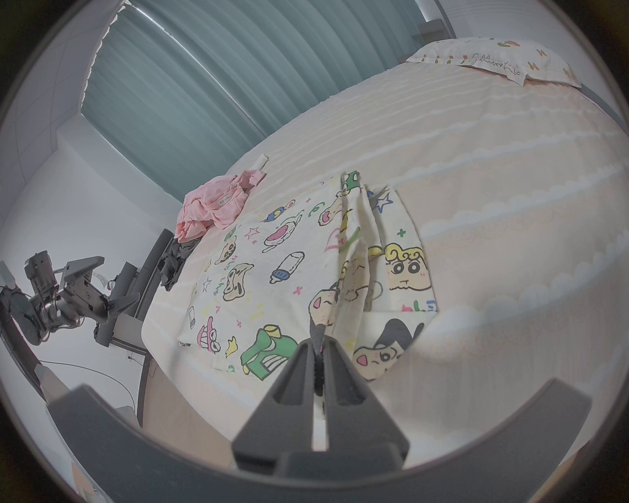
How far from the spot at 388,160 is the spot at 391,342, in mm? Answer: Straight line: 213 mm.
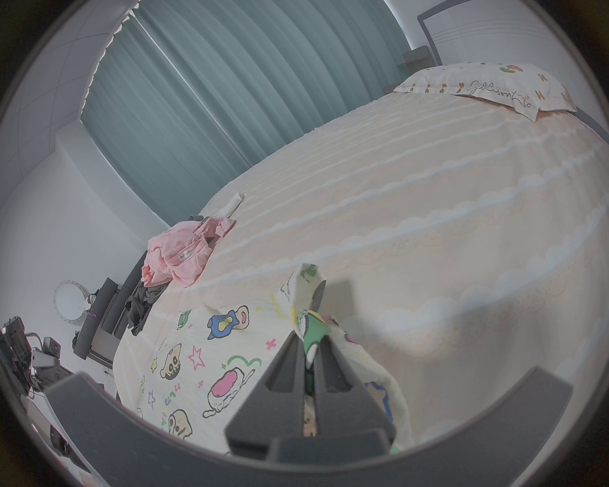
How far from the spot at 170,204 is the spot at 197,269, in mm? Answer: Straight line: 2098 mm.
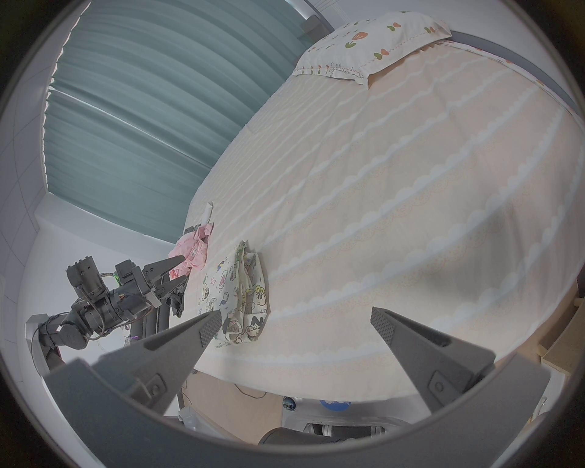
How far from the spot at 369,232 is the spot at 180,228, in mm? Answer: Straight line: 2637 mm.
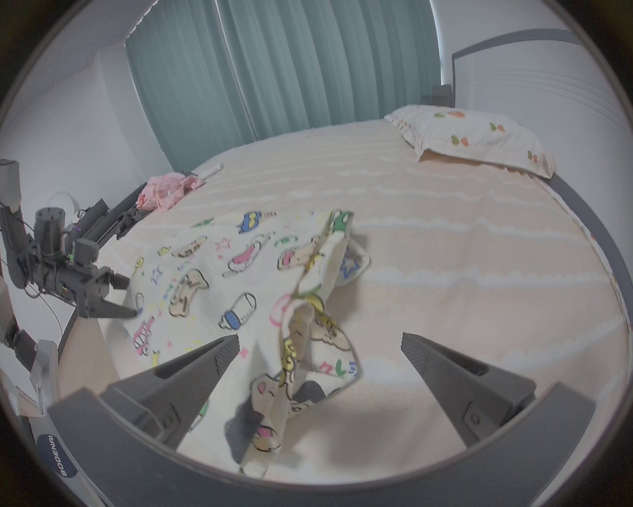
How far from the spot at 248,294 is the spot at 249,200, in mm? Answer: Straight line: 260 mm.
